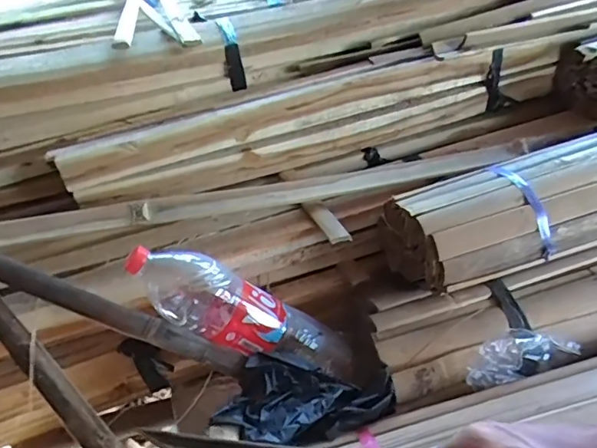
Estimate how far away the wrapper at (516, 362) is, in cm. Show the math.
Edges: (466, 381), (580, 345)
Real span ≈ 13.8 cm
Apparent span = √((580 − 466)² + (381 − 345)²) = 120 px
Focal length ≈ 490 px
Distance = focal length × real span / apparent span = 490 × 13.8 / 120 = 56.4 cm
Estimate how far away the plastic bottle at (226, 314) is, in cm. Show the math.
Edges: (126, 258), (354, 369)
Real span ≈ 30.8 cm
Apparent span = √((354 − 126)² + (369 − 258)²) = 254 px
Distance = focal length × real span / apparent span = 490 × 30.8 / 254 = 59.4 cm
